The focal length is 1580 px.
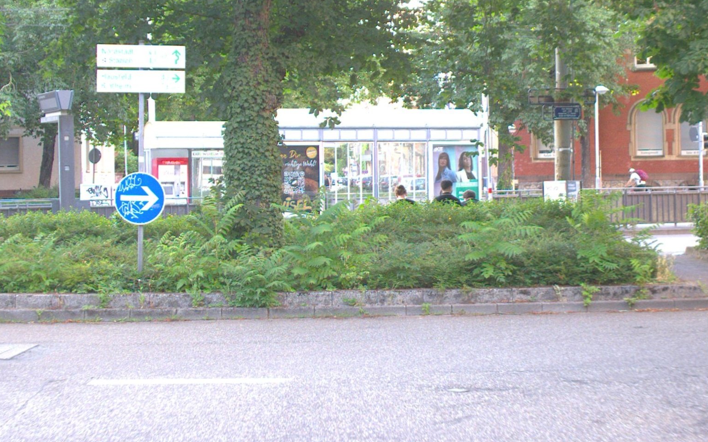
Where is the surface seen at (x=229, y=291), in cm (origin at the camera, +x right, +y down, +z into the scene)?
(-140, 79, 1779)

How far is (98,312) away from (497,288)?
445 centimetres

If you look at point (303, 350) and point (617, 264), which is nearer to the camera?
point (303, 350)

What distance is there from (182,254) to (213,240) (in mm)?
1639

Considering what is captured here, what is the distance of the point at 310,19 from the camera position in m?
20.6

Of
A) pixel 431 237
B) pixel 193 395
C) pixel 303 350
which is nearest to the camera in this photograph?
pixel 193 395

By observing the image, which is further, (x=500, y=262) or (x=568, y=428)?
(x=500, y=262)

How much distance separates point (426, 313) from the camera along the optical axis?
57.3 ft

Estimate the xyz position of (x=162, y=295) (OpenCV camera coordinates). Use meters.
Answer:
(-2.14, 0.82, 17.69)

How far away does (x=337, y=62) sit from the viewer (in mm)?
20371

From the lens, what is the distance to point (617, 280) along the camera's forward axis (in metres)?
18.0

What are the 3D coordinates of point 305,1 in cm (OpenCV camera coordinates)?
(-64, -291, 2104)

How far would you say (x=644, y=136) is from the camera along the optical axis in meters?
72.4

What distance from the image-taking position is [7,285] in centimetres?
1804

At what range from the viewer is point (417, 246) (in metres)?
17.9

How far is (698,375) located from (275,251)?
841 centimetres

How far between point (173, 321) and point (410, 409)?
7562mm

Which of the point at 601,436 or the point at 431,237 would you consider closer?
the point at 601,436

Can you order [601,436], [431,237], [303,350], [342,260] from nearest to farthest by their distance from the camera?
[601,436] → [303,350] → [342,260] → [431,237]

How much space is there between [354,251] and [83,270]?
10.5ft

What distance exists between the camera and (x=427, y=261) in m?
18.1

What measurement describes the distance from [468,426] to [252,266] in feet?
31.3

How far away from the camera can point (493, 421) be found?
9660 millimetres
